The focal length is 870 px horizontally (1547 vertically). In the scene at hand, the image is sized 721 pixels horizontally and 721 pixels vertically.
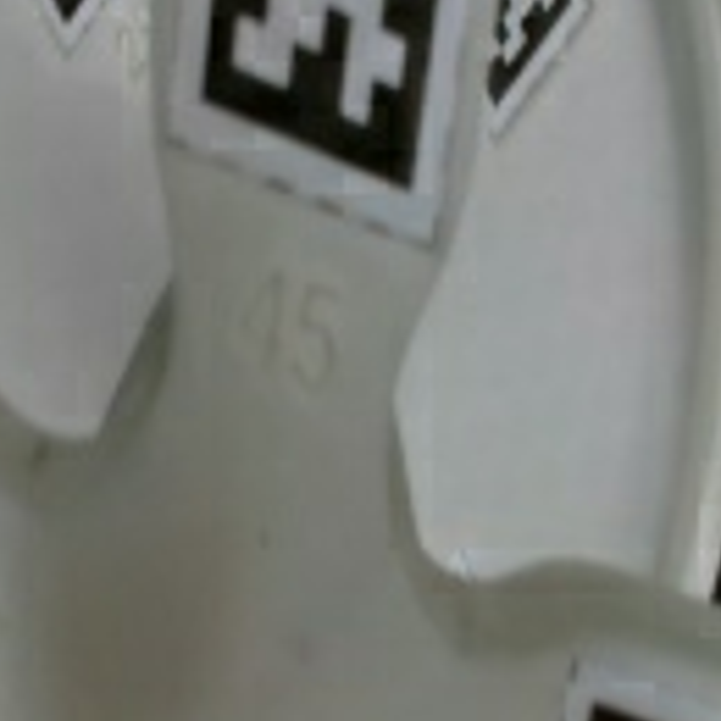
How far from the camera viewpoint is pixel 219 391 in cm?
8.3

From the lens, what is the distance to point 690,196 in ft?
0.625

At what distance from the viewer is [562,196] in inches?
7.59

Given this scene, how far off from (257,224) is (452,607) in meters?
0.029

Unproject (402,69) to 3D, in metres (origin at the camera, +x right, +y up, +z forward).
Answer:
(0.004, 0.015, 0.078)

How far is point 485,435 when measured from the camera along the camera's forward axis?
0.201 m

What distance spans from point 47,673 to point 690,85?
149mm

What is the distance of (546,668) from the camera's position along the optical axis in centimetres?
8.8

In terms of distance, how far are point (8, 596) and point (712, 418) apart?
0.504 ft

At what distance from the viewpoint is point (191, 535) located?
8.5 centimetres

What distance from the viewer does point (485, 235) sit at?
19.4cm

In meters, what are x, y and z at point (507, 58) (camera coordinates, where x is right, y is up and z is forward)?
(0.032, 0.037, 0.188)

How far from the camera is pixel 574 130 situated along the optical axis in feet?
0.626

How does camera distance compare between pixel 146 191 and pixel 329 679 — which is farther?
pixel 146 191

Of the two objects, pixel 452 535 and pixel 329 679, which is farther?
pixel 452 535

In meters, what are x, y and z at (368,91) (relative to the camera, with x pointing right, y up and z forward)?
(0.001, 0.013, 0.078)

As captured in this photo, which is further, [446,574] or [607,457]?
[607,457]

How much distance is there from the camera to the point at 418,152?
7.9 centimetres

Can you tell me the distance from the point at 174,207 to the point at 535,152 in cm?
12.6

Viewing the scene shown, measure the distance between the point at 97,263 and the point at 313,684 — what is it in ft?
0.393

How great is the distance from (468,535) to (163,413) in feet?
0.429
